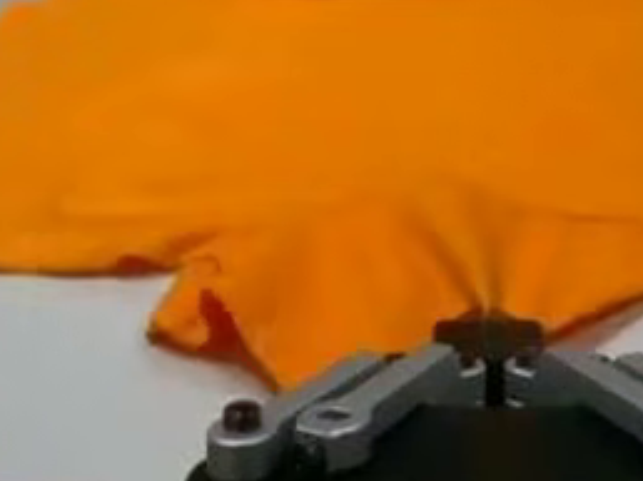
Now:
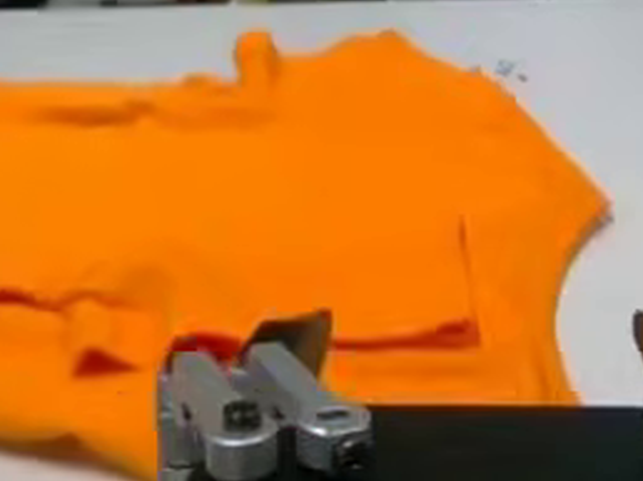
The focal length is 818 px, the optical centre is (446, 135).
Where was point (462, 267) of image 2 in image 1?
out of view
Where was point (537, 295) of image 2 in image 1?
out of view
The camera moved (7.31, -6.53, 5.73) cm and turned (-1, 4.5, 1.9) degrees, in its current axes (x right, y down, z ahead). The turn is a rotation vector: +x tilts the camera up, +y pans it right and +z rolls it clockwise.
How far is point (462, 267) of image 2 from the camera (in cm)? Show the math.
Same point in image 1: out of view, so can't triangulate
Estimated depth ≈ 33.5 cm
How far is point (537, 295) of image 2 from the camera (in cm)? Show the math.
Same point in image 1: out of view, so can't triangulate
Estimated depth ≈ 31.7 cm
